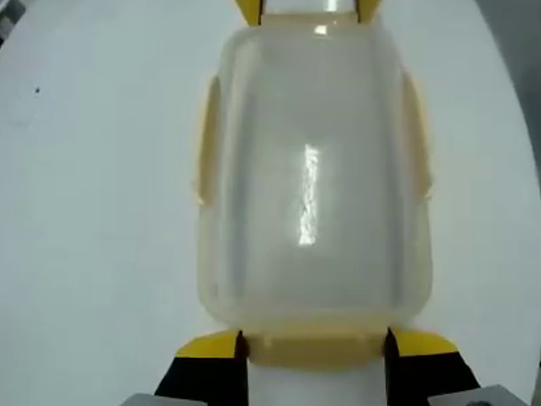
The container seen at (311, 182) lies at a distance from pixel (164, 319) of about 5 inches.
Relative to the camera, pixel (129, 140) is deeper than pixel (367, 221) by 3 inches.
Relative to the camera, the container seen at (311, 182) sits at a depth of 6 inches.
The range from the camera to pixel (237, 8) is 10 inches.
